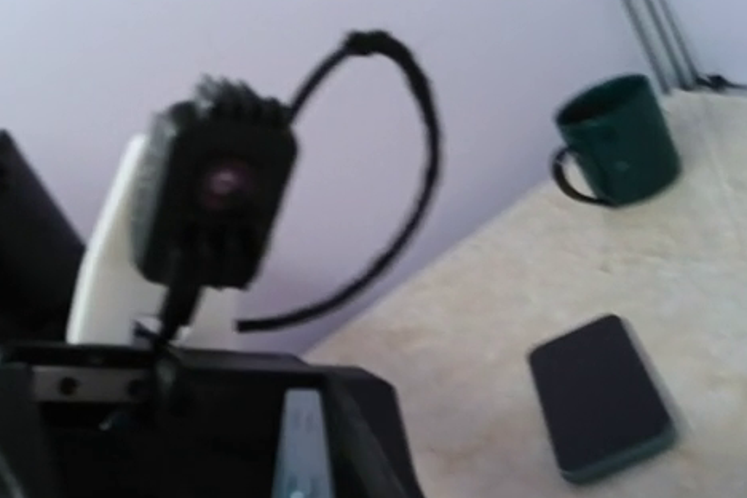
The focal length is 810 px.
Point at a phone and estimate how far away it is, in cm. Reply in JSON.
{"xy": [604, 407], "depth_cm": 47.1}
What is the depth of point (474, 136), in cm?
80.7
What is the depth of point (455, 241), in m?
0.84
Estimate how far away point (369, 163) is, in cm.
79.1
